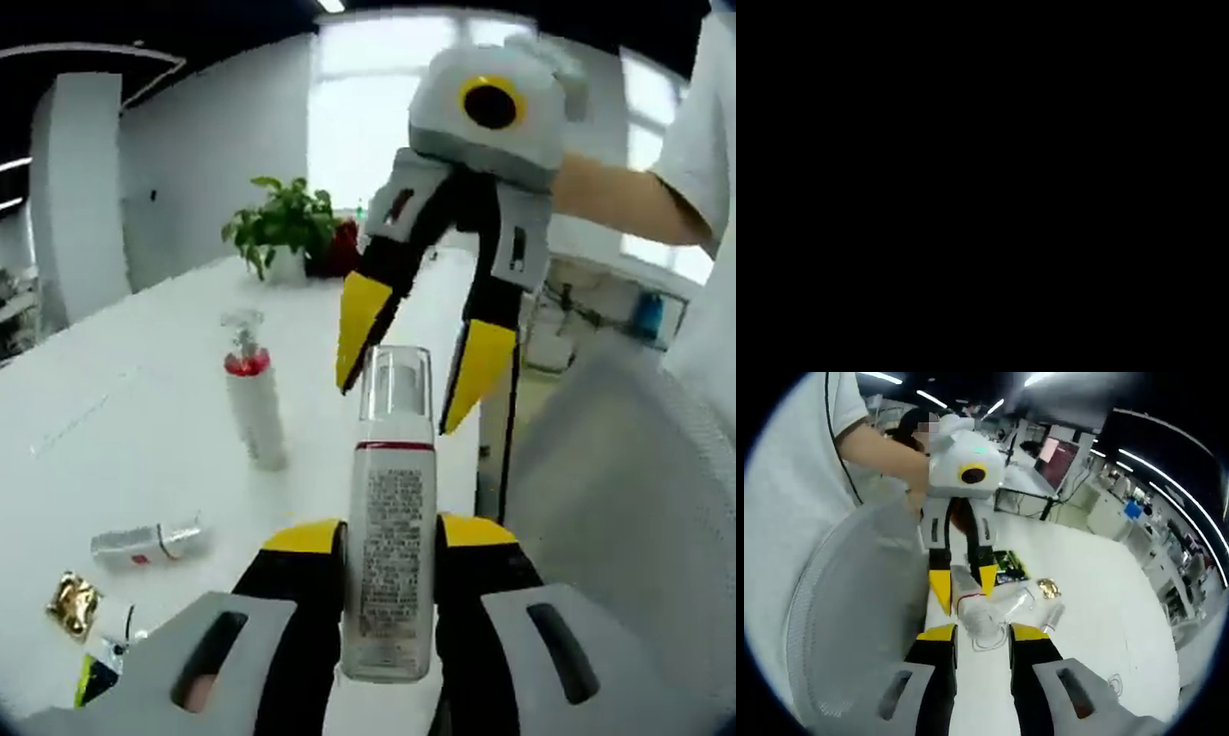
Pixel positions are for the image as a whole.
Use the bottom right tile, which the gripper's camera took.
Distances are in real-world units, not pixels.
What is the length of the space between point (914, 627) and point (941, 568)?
0.698ft

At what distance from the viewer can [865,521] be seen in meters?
0.216

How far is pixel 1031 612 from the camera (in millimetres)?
351

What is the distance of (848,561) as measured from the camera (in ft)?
0.589

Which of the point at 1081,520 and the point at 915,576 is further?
the point at 1081,520

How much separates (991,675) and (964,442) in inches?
13.53

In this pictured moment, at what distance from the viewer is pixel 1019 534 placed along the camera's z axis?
0.567 m

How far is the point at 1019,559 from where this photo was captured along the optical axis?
476mm

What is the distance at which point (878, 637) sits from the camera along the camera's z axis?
214 mm

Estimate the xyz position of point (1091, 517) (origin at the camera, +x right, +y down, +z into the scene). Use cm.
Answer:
(198.5, -69.1, 243.3)

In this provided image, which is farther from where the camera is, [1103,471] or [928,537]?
[1103,471]

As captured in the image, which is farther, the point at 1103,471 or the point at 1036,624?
the point at 1103,471

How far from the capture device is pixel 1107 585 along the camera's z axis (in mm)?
476

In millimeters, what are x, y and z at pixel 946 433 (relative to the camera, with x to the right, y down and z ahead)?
(-33, -109, 112)

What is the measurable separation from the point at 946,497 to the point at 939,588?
98 mm

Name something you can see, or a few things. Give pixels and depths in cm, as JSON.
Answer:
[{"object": "bottle", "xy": [980, 616], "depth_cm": 11.1}]

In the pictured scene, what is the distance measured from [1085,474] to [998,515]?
3443 millimetres

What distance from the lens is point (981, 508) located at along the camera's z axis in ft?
0.607
